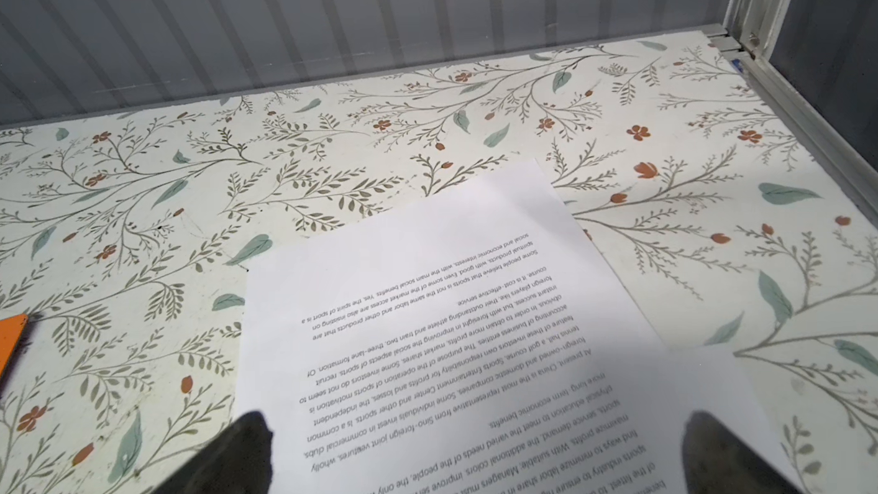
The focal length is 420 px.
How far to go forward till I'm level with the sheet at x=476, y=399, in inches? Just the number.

3.0

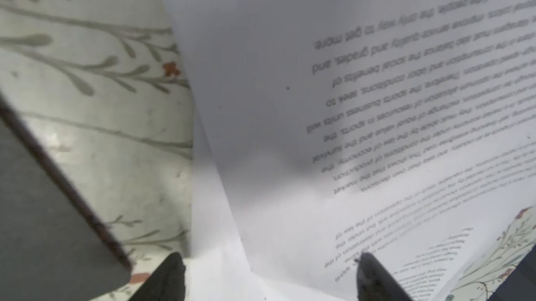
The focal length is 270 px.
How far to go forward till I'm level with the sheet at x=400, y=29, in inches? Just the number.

0.9

